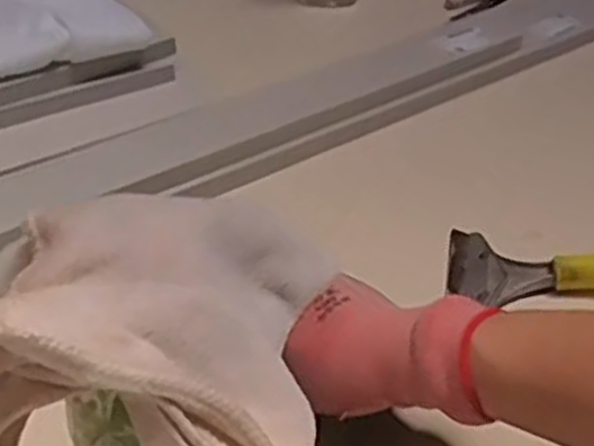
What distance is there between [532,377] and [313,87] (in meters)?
0.475

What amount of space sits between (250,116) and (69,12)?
0.609 ft

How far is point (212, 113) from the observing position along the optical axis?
0.749 meters

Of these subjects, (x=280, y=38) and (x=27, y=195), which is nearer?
(x=27, y=195)

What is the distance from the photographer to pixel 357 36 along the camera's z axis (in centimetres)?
96.8

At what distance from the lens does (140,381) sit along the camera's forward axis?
0.252 m

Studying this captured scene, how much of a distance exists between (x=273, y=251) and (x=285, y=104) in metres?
0.435

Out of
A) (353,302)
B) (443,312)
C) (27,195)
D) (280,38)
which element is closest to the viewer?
(443,312)

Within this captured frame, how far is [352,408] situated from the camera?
16.62 inches

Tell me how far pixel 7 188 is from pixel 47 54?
11.5 cm

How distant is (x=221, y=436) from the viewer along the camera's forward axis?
272mm

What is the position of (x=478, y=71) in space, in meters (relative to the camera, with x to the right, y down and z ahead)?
(0.171, -0.142, 0.793)

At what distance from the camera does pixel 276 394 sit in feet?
0.948

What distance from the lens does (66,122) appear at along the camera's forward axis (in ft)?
2.350

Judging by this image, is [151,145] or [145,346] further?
[151,145]

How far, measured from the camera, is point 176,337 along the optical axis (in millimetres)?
270

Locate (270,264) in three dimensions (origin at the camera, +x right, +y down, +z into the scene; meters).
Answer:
(-0.010, 0.016, 0.335)

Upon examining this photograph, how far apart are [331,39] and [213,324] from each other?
2.392 feet

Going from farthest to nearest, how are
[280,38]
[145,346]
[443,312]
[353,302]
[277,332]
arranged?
[280,38], [353,302], [443,312], [277,332], [145,346]

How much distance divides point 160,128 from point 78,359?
49.5 cm

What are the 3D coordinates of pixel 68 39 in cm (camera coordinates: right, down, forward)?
(-18.9, -15.2, 72.3)

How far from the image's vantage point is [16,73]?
2.325 ft

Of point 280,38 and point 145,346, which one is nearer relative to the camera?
point 145,346
